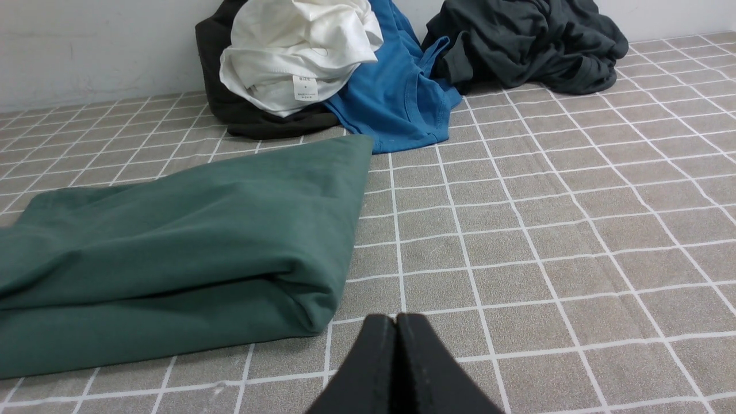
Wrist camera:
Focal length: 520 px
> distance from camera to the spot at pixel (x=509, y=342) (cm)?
Close to 31.3 cm.
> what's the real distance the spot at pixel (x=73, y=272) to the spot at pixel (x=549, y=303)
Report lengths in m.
Approximately 0.308 m.
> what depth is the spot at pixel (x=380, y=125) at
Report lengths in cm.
Estimated at 56.3 cm.
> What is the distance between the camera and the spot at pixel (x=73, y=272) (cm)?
It's 33.8 cm away.
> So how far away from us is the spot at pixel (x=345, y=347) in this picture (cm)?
It's about 32.1 cm away.
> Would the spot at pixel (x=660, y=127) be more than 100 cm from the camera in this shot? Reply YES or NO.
NO.
